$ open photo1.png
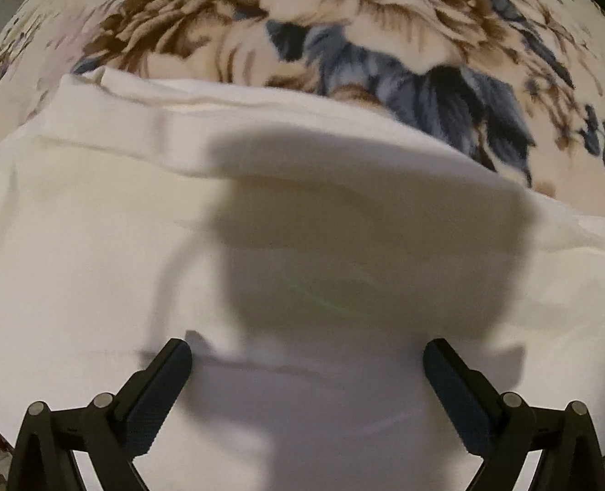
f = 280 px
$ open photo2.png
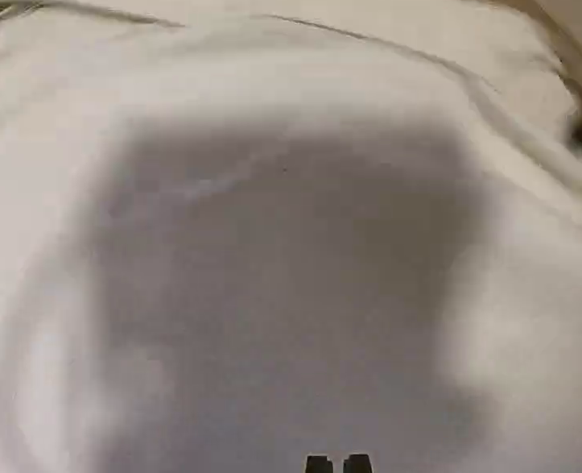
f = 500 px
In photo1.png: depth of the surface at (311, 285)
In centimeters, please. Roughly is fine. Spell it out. Ten centimetres
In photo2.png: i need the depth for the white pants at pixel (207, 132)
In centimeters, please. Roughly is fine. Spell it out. Seventeen centimetres
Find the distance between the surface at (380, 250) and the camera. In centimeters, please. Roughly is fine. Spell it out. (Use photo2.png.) Seventeen centimetres
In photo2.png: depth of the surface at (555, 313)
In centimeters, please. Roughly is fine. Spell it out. Seventeen centimetres
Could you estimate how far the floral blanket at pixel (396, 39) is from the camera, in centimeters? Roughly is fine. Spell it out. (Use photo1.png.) Eleven centimetres
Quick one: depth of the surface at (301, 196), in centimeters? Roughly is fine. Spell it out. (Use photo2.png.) Seventeen centimetres
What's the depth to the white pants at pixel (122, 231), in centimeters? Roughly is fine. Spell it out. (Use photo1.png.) Ten centimetres
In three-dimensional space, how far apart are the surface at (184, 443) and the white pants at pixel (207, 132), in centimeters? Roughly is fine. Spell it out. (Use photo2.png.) Eleven centimetres
